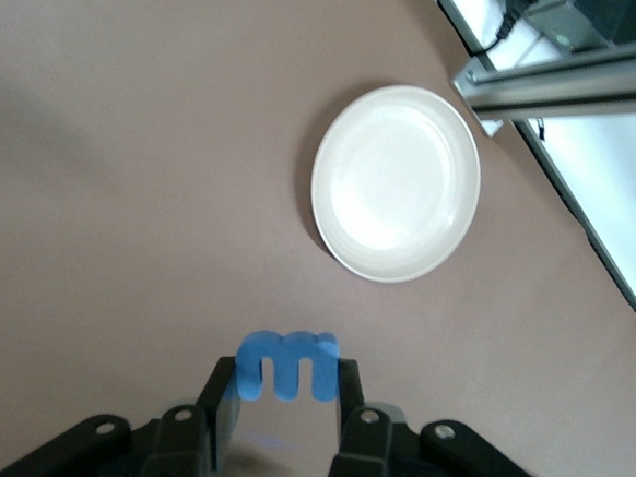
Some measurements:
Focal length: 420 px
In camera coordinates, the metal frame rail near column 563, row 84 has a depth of 32.3 centimetres.
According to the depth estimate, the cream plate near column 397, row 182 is 44.9 centimetres from the camera.
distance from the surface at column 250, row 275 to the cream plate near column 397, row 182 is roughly 18.1 centimetres
